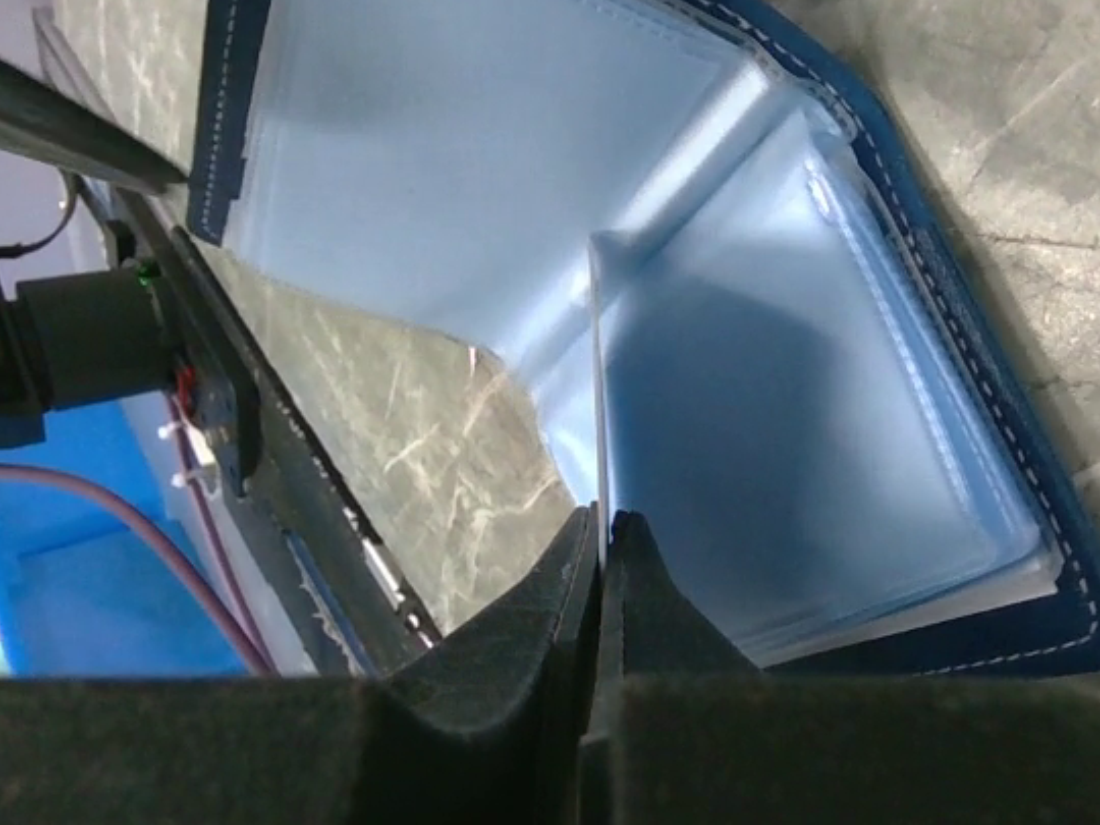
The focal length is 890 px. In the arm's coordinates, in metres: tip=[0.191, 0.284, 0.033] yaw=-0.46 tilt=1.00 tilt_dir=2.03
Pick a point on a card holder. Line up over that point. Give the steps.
Card holder: pixel (516, 117)
Going straight down, the gripper lands at: (670, 507)
Error right in the image ≈ -0.015 m
Error up in the image ≈ 0.066 m
Image right, in the arm's axes = (cos(yaw), sin(yaw)) = (cos(-0.46), sin(-0.46)) = (0.896, -0.444)
Image up, in the arm's axes = (-sin(yaw), cos(yaw)) = (0.444, 0.896)
Move = error right × image right + error up × image up = -0.015 × (0.896, -0.444) + 0.066 × (0.444, 0.896) = (0.016, 0.066) m
Goal = tip + move = (0.191, 0.284) + (0.016, 0.066) = (0.207, 0.350) m
Distance to move = √(0.016² + 0.066²) = 0.068 m
Lined up before moving (within 0.02 m)? 0.068 ≥ 0.02, so no
